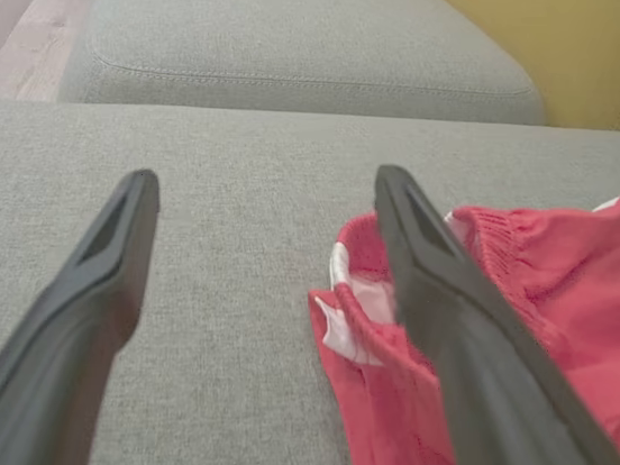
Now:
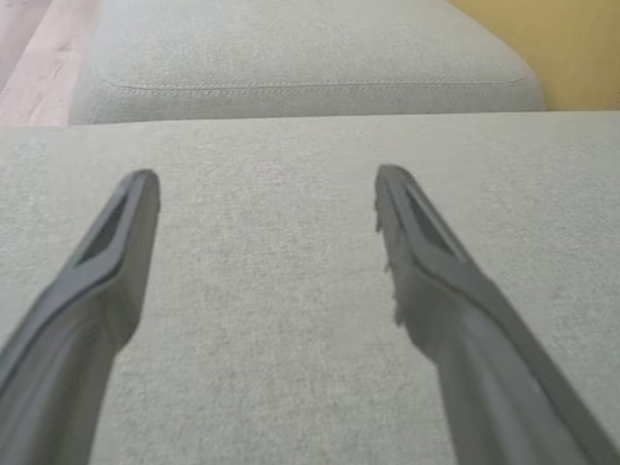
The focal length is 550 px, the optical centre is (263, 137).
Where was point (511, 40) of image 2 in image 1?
[514, 52]
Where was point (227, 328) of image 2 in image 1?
[214, 331]
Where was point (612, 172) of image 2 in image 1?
[617, 194]
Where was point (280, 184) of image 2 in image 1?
[276, 181]
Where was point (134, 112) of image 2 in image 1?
[127, 94]
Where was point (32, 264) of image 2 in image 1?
[9, 247]
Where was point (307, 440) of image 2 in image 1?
[293, 459]
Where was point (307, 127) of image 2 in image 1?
[306, 123]
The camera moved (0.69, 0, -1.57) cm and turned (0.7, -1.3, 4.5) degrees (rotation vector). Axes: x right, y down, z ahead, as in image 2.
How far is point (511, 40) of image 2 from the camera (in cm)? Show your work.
Match in image 1: (514, 52)
Lens distortion: small
Corrected for the turn = (514, 52) rotated by (-0.7, 1.3, -4.5) degrees = (521, 38)
Shift in x = 521 - 511 = 10 px
Pixels from centre = 521 - 263 = 258 px
Depth = (focal length * move right - pixels from centre * move ahead) / shift = (550 * 0.69 - 258 * (-1.57)) / 10 = (379.5 - (-405.06)) / 10 = 784.56 / 10 = 78.5 cm
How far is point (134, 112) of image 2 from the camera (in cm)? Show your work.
Match in image 1: (127, 94)
Lens distortion: small
Corrected for the turn = (127, 94) rotated by (-0.7, 1.3, -4.5) degrees = (138, 111)
Shift in x = 138 - 134 = 4 px, too small to triangulate
Depth by eye: about 56.4 cm
